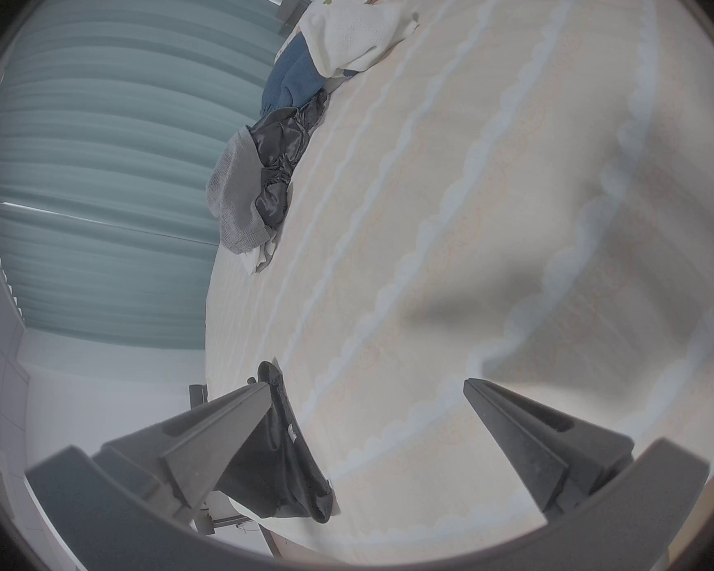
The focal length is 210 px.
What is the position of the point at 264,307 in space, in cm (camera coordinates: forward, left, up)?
(34.9, 15.7, -3.9)

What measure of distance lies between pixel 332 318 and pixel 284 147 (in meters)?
0.310

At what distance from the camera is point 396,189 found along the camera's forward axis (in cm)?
15.7

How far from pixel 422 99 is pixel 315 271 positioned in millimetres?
200

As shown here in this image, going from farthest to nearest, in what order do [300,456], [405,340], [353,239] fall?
[300,456] → [353,239] → [405,340]

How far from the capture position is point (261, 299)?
36.7 cm

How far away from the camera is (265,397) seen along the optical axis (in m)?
0.087

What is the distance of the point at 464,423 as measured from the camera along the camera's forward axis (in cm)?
9.9

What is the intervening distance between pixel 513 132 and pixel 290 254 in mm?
278

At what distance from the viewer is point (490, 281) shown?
0.101 m

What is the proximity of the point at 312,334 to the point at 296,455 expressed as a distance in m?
0.157

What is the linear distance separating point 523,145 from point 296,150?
34.2 cm

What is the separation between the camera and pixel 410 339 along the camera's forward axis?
0.135m

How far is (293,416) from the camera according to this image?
0.243 meters

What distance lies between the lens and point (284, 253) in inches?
12.27

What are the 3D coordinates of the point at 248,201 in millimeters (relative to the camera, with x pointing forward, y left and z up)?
(309, 176, 134)

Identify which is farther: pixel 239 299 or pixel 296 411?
pixel 239 299

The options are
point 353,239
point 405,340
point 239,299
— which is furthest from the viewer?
point 239,299

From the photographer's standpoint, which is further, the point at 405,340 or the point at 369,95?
the point at 369,95

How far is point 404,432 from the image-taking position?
0.415 feet

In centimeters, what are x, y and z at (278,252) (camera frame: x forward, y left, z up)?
(33.1, 12.6, 5.3)

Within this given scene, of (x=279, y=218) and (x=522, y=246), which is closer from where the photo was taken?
(x=522, y=246)

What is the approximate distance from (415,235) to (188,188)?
65.39 inches
